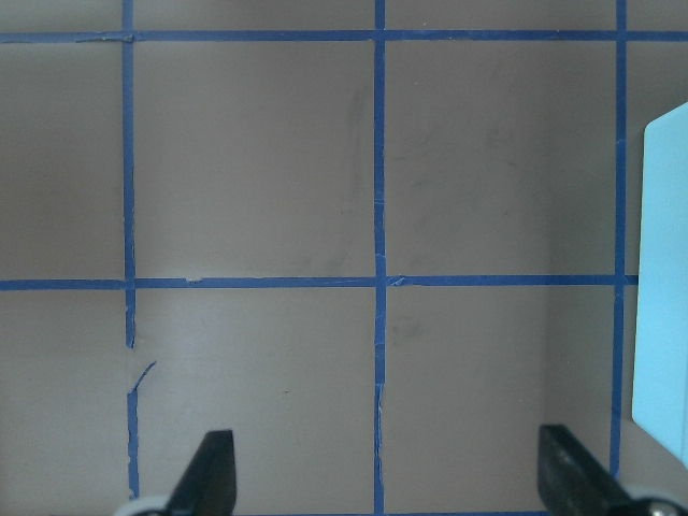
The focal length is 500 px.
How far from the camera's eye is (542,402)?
0.498 m

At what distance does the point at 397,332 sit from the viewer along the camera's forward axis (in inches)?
19.41

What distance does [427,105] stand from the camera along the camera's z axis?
0.483 meters

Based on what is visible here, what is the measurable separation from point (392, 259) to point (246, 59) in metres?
0.240

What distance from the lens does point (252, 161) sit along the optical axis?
0.484 m

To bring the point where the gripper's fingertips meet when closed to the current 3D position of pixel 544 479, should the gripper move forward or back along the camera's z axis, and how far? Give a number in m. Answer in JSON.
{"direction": "back", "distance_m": 0.019}

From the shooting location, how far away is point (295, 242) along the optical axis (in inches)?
19.20

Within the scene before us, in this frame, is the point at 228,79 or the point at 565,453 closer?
the point at 565,453

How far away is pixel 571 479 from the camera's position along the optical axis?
0.123m

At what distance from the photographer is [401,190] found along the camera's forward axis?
1.598ft

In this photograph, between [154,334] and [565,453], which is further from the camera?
[154,334]

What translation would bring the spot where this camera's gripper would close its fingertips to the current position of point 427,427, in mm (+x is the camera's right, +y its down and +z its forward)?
(66, 113, 338)

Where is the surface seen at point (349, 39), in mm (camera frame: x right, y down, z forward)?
(-1, -208, 479)

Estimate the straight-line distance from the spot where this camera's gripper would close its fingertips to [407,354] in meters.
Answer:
0.340

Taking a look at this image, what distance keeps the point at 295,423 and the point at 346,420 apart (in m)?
0.051

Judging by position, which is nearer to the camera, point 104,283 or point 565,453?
point 565,453

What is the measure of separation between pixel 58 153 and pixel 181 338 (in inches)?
8.47

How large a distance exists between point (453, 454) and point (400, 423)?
62 mm

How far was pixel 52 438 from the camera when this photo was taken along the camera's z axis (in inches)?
19.41

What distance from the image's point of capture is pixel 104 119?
1.573 ft

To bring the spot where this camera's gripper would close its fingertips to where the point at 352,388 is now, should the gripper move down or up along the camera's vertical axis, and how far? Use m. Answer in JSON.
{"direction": "down", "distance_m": 0.073}

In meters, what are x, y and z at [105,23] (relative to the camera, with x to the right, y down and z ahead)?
(-0.235, -0.223, 0.475)

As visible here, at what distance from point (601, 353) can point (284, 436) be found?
32.8cm

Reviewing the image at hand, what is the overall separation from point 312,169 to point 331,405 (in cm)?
23.5

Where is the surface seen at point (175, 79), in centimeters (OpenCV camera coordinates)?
(-16.9, -17.0, 47.9)
